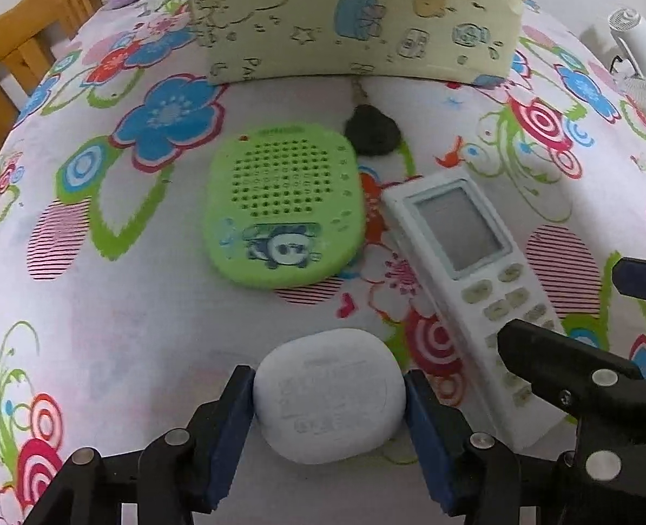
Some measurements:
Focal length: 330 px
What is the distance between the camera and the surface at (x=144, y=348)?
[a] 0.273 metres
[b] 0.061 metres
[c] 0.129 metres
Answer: c
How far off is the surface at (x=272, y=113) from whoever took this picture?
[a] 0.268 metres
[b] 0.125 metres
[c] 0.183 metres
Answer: c
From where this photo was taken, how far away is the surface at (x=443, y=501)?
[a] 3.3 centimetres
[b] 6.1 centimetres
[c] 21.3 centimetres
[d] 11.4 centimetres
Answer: b
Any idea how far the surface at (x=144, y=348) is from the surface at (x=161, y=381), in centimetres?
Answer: 1.7 centimetres
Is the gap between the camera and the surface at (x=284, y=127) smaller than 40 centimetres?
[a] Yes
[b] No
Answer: a
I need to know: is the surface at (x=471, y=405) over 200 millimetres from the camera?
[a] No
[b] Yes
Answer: a
